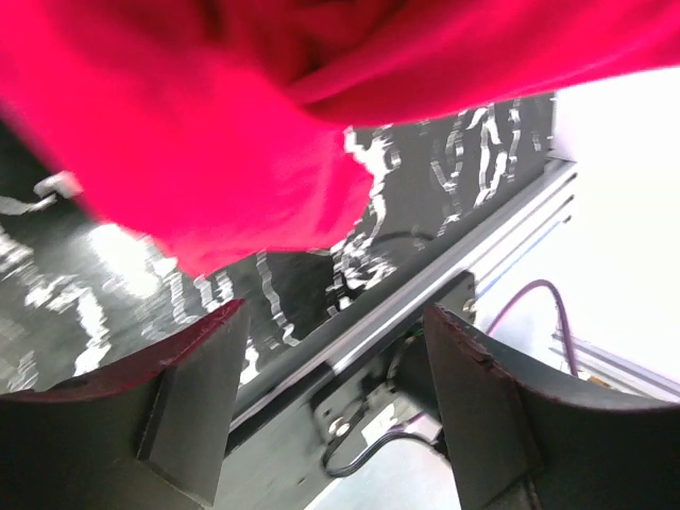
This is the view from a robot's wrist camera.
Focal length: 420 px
The range from the camera to the point at (387,169) is 284 mm.
Along the camera's viewing axis, the point at (6,302) is 168 mm out.
Measured from the camera, the point at (188,420) is 91 mm away.
